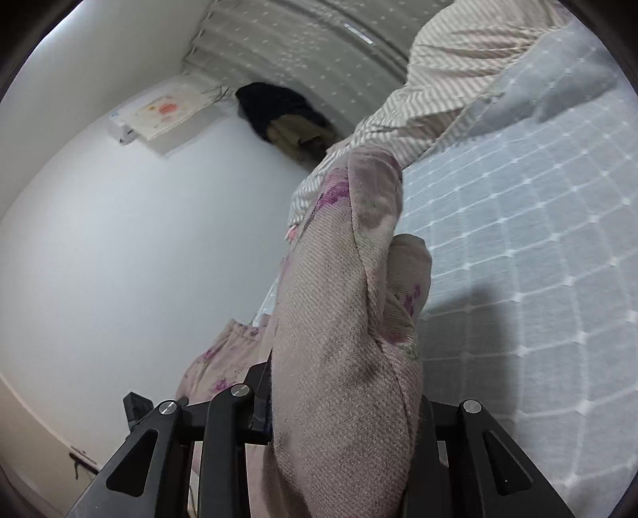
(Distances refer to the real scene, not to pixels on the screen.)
| line length pixel (x=131, y=236) to pixel (x=510, y=248) | 1.74 meters |
| line length pixel (x=180, y=193) to pixel (x=520, y=276) | 1.85 meters |
| line length pixel (x=341, y=112) to pixel (x=169, y=214) | 1.69 meters |
| pixel (x=520, y=276) depth value | 0.23 meters |
| pixel (x=169, y=214) z-depth | 1.39 meters |
| pixel (x=180, y=193) camera depth | 1.47 meters |
| pixel (x=510, y=248) observed depth | 0.26 meters |
| pixel (x=156, y=279) or pixel (x=341, y=112) nearer camera | pixel (x=156, y=279) |
